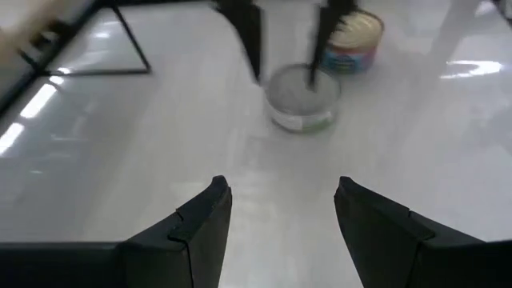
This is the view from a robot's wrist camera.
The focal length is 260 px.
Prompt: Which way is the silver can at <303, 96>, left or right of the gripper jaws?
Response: right

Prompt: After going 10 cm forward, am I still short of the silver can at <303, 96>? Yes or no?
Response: yes

